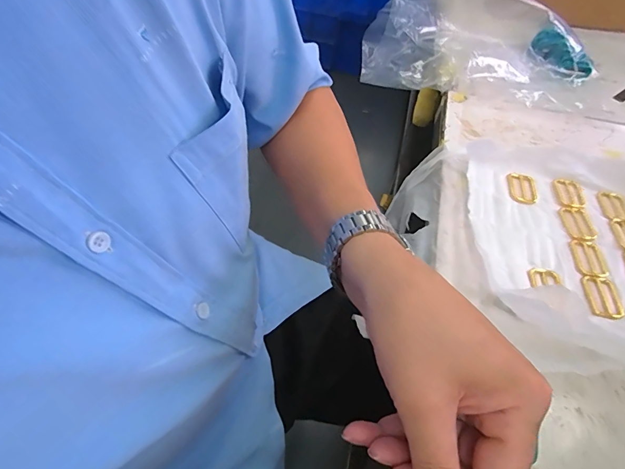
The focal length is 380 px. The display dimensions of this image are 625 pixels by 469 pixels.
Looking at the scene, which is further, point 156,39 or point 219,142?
point 219,142

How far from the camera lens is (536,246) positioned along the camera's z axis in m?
0.399

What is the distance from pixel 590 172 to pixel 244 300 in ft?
1.474

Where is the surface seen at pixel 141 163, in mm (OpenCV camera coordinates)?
(-87, -36, 190)

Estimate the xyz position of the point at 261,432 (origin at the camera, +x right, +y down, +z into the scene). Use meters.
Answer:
(-0.050, 0.194, 0.367)

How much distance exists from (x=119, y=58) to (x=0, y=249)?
0.096 meters

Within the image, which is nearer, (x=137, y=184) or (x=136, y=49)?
(x=136, y=49)

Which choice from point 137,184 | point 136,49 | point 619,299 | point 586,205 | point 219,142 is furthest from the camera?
point 586,205

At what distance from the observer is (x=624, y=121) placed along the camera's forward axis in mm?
561

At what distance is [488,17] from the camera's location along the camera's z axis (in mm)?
725

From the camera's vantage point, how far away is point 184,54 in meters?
0.192

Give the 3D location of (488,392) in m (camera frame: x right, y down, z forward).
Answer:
(0.085, 0.076, 0.182)

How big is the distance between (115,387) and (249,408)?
188 mm

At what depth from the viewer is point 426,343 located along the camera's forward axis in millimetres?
186

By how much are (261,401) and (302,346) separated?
0.239 feet

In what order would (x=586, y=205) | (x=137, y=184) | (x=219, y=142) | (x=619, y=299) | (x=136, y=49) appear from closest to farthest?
(x=136, y=49)
(x=137, y=184)
(x=219, y=142)
(x=619, y=299)
(x=586, y=205)

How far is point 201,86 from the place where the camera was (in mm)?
207

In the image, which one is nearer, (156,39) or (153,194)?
(156,39)

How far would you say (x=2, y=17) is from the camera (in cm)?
13.5

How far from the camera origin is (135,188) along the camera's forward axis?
0.193m

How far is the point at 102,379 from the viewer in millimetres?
197

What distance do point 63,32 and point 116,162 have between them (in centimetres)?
5.6

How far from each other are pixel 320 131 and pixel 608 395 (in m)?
0.330
